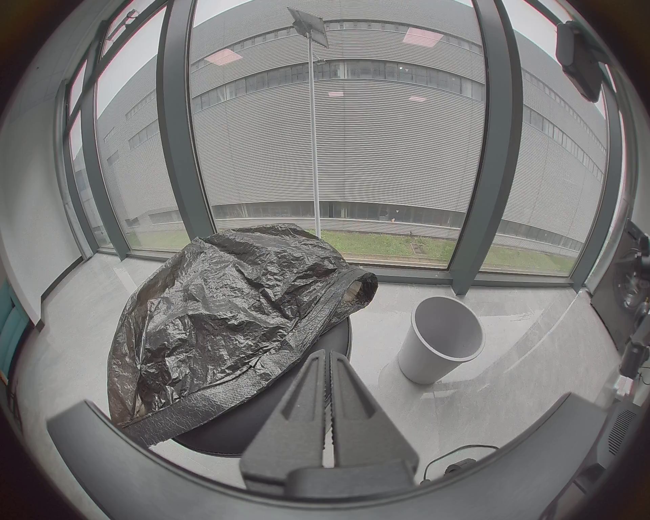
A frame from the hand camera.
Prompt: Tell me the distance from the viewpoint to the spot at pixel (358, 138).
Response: 61.0 cm

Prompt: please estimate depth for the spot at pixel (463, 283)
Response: 73.6 cm

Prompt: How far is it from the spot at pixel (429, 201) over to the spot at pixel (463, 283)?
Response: 43.8 cm

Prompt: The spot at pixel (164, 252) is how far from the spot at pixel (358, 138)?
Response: 164.3 cm

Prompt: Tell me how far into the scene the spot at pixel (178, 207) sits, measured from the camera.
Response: 73.5 cm

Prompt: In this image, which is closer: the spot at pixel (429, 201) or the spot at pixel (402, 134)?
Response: the spot at pixel (402, 134)

